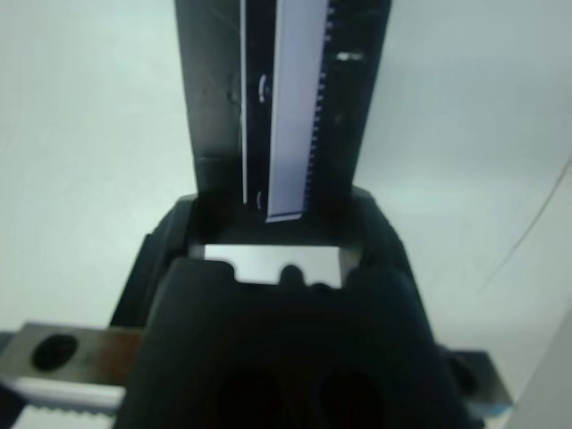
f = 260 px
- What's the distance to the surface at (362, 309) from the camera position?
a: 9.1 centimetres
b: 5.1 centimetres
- b
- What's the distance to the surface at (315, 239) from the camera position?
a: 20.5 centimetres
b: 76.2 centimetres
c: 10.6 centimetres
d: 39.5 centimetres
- c
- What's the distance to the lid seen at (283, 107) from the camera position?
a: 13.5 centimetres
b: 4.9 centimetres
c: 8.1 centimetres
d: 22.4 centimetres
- c
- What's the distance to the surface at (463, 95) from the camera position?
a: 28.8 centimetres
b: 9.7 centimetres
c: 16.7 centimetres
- c
